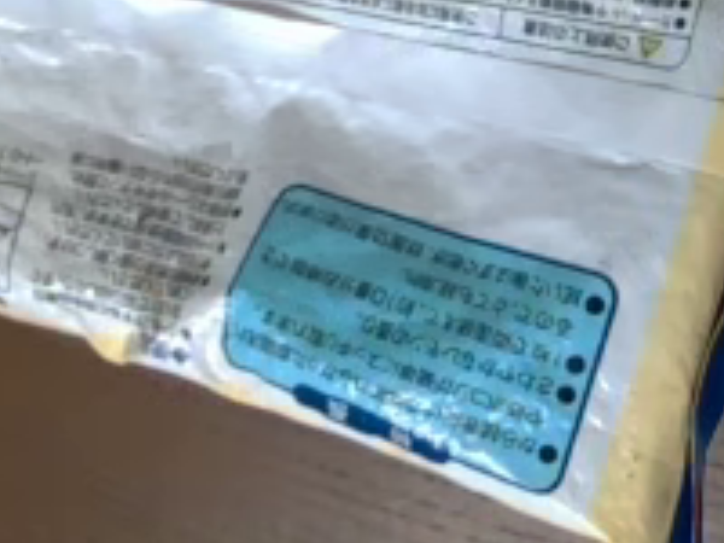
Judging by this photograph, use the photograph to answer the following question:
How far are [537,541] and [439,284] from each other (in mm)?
79

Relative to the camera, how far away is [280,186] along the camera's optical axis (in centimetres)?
18.9

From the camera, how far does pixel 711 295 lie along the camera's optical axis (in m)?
0.16

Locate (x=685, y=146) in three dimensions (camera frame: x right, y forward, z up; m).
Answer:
(0.045, 0.161, 0.017)

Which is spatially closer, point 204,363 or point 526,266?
point 526,266

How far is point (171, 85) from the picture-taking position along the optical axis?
0.20 meters

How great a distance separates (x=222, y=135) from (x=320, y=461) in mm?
84

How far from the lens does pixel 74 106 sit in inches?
8.22

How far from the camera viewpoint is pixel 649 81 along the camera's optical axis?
0.536 feet

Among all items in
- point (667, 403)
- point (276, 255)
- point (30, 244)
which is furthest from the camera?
point (30, 244)

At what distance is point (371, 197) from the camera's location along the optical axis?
181 millimetres

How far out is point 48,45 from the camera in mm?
206

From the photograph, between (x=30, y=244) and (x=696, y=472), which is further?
(x=30, y=244)

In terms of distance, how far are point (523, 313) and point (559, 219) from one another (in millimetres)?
14

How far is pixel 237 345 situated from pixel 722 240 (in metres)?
0.08

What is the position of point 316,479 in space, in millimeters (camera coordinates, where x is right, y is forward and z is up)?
(-9, 251, -44)

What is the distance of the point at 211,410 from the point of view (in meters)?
0.26

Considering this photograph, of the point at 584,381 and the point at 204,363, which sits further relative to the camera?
the point at 204,363

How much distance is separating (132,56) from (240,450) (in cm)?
9.6

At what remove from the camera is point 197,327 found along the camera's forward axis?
0.632 ft

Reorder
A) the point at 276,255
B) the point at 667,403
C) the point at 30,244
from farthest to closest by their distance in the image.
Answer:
the point at 30,244, the point at 276,255, the point at 667,403

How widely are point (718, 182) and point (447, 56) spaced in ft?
0.14

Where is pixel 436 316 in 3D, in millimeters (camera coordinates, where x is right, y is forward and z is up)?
(11, 174, -7)
